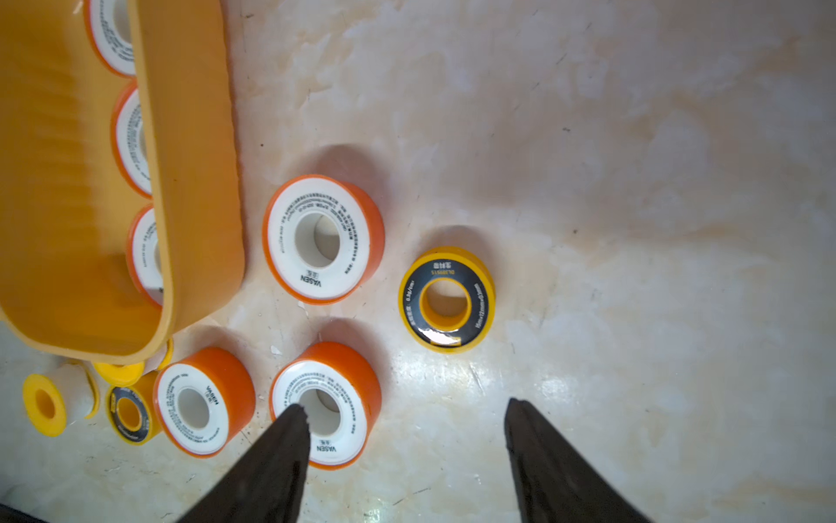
> Could you tell me how far apart the orange roll at pixel <204, 391> and the yellow sealing-tape roll at pixel <448, 333> really are?
Approx. 18.6 cm.
> What gripper opening do I need for the yellow sealing-tape roll at pixel <448, 333>?
Approx. 5.4 cm.
> The orange roll at pixel <204, 391> — how wide is it in reality?
Approx. 7.9 cm.
